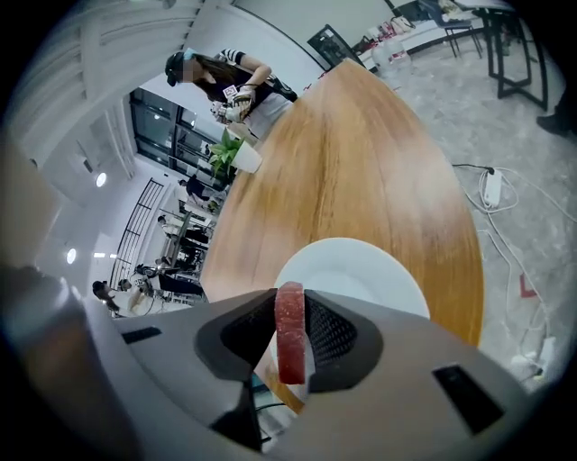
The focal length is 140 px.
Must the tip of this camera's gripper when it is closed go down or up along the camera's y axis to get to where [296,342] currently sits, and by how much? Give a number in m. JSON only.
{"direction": "down", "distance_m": 0.026}

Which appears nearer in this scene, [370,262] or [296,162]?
[370,262]

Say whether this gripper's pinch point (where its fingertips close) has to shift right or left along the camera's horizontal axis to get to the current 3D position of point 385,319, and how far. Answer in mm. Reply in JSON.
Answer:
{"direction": "right", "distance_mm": 55}

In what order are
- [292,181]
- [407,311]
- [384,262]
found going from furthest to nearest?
[292,181] > [384,262] > [407,311]

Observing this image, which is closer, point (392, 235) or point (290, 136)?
point (392, 235)

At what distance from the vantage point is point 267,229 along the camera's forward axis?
0.840ft

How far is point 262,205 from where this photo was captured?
0.315 m

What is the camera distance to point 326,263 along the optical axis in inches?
4.87

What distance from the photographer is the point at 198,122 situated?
9.589 ft

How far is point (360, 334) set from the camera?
0.163ft

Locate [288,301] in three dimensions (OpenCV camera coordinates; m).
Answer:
(-0.002, 0.053, 0.092)

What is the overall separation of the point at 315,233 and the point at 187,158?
5.940 m

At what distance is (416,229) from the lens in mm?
82

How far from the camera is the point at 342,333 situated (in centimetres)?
6.1

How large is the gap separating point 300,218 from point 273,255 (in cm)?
7.2

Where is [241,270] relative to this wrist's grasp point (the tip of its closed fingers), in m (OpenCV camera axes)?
(-0.106, 0.043, 0.181)

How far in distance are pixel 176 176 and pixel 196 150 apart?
1661mm

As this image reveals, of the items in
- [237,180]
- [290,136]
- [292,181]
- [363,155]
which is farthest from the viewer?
[237,180]

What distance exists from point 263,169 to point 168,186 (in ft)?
21.590

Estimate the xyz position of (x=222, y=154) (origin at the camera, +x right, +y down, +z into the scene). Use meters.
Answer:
(-0.248, -0.262, 0.424)

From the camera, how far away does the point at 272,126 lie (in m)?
0.684

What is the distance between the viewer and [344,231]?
0.427 feet

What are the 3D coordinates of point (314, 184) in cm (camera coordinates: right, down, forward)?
(3.3, -6.4, 19.5)

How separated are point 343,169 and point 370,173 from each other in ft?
0.134

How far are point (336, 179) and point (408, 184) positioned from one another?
0.085m

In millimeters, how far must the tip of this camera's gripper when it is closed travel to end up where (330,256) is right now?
53

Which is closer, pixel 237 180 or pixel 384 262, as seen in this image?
pixel 384 262
